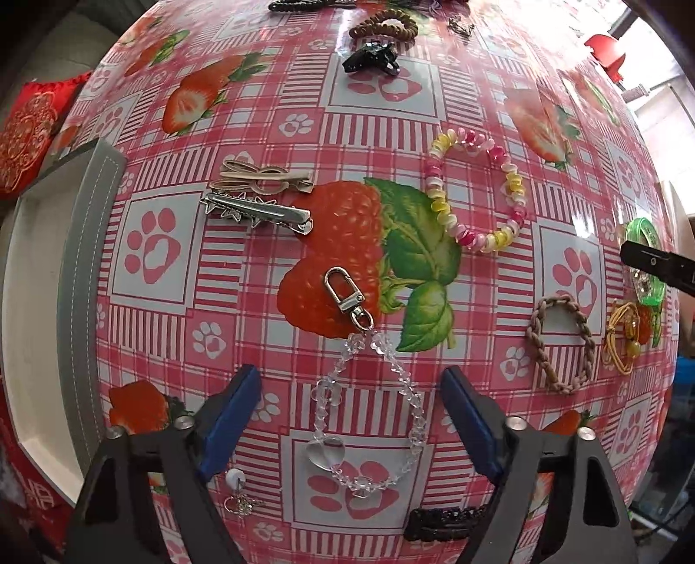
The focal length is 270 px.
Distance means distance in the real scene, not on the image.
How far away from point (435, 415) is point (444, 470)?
3.5cm

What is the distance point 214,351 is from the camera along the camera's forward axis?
4.66 inches

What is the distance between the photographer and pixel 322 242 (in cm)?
12.2

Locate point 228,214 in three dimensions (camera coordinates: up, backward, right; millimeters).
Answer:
(41, -121, -61)

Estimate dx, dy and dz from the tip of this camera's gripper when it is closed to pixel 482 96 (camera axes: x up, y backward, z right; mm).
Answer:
(175, -1, 93)

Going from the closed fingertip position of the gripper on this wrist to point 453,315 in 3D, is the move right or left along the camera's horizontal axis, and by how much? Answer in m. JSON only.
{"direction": "right", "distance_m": 0.049}

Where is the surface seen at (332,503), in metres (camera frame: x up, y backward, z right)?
(-0.112, -0.113, -0.009)

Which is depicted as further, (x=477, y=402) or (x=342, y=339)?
(x=342, y=339)

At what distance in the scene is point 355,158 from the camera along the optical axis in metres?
0.13

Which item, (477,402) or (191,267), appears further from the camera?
(191,267)

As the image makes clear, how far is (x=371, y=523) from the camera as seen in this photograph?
112mm

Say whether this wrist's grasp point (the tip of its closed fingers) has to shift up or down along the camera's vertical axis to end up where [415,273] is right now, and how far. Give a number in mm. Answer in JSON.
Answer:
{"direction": "up", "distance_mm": 45}

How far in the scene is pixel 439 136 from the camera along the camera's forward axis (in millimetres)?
121

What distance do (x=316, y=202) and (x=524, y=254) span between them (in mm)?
114

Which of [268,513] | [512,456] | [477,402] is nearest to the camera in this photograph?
[512,456]

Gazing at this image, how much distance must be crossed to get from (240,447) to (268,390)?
0.04 metres

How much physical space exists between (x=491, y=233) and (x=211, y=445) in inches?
5.93

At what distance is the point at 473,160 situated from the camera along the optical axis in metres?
0.13

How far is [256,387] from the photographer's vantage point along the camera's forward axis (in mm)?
106

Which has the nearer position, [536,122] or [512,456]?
[512,456]

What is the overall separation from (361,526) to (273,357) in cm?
11.2

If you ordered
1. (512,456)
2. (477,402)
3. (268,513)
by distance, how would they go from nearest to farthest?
(512,456) < (477,402) < (268,513)

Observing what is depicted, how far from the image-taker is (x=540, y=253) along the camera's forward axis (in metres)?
0.12

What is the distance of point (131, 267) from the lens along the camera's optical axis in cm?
12.1

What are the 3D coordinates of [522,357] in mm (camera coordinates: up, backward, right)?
(-33, -118, 91)

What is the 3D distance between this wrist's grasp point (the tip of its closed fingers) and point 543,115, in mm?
231

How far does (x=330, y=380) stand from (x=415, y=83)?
7.32 inches
